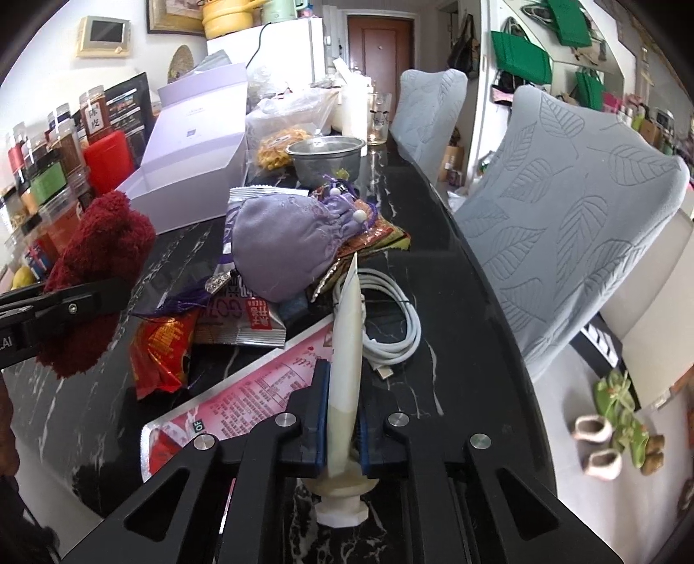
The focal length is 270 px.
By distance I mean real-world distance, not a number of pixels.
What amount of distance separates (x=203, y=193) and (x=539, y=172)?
531 mm

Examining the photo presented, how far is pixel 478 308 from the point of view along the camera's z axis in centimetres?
17.6

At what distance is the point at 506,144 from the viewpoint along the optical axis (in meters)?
0.42

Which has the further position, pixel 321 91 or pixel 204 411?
pixel 321 91

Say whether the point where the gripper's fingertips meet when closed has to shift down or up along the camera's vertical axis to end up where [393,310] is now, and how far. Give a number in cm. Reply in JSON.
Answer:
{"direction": "up", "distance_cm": 2.7}

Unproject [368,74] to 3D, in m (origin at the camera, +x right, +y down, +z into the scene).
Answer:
(0.375, -3.087, 2.770)

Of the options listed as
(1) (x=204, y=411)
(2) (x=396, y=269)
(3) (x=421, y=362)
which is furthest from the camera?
(2) (x=396, y=269)

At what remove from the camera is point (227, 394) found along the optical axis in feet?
0.42

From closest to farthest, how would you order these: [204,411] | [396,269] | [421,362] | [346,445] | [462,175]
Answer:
[346,445] → [204,411] → [421,362] → [396,269] → [462,175]

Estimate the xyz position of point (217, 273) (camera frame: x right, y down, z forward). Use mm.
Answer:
(-71, -13, 142)

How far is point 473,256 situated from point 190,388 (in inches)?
9.64

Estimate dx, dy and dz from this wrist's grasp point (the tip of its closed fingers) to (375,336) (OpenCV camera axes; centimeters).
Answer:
(2.0, -1.2, 3.3)

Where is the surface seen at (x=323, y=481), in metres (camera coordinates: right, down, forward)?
(-0.006, 0.064, 0.077)

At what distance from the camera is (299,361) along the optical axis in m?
0.14

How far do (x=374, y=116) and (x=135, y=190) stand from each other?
46.0 cm

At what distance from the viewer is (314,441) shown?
73 millimetres

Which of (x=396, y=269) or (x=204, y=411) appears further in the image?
(x=396, y=269)

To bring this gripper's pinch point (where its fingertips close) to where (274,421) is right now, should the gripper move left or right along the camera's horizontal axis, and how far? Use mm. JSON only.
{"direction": "left", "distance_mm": 22}

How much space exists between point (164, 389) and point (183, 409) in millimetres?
15

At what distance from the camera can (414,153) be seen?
1.993 feet

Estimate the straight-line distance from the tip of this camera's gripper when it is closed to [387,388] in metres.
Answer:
0.03

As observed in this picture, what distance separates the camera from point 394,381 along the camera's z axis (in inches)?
5.56

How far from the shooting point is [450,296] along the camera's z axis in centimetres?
18.5

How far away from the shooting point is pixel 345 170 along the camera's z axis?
0.27 m

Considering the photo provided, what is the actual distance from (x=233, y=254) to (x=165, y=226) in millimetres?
213

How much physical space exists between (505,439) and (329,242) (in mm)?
146

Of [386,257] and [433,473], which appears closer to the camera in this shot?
[433,473]
